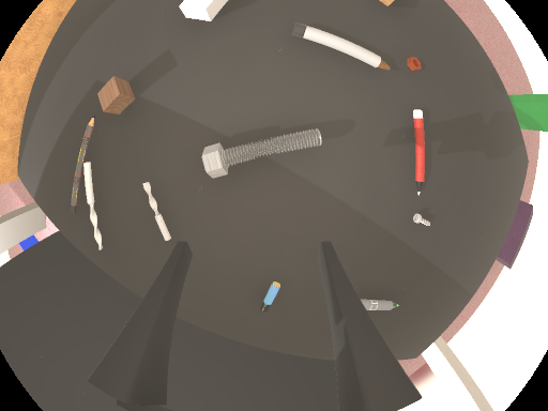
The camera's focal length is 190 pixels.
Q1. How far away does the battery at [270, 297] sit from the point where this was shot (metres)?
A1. 0.205

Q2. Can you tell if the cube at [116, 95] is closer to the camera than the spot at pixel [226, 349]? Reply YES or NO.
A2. YES.

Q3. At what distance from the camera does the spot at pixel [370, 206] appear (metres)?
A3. 0.191

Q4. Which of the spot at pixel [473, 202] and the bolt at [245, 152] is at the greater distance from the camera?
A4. spot at pixel [473, 202]

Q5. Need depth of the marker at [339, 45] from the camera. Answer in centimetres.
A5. 13.3

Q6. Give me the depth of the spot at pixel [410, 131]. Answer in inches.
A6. 6.7

